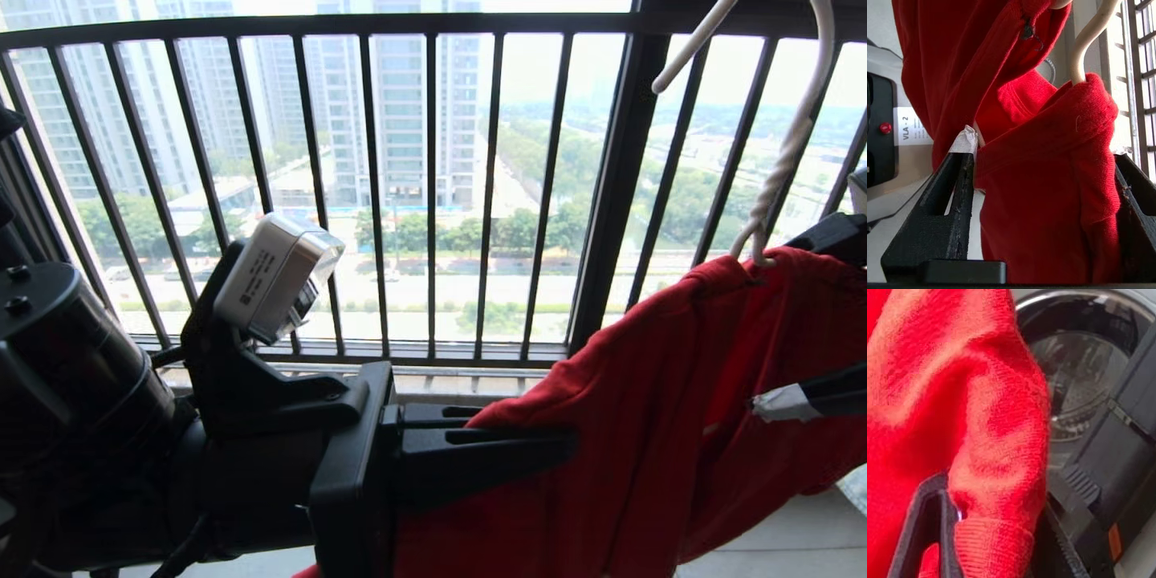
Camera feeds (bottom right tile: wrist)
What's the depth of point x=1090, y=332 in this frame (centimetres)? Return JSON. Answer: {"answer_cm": 131.7}
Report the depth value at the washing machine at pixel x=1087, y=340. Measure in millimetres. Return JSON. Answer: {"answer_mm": 1350}
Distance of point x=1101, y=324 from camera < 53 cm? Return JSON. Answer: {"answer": false}
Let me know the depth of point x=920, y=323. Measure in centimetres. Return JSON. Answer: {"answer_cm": 14.4}
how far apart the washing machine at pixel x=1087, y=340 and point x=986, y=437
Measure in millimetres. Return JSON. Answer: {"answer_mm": 1247}
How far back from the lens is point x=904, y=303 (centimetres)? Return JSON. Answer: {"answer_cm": 14.9}
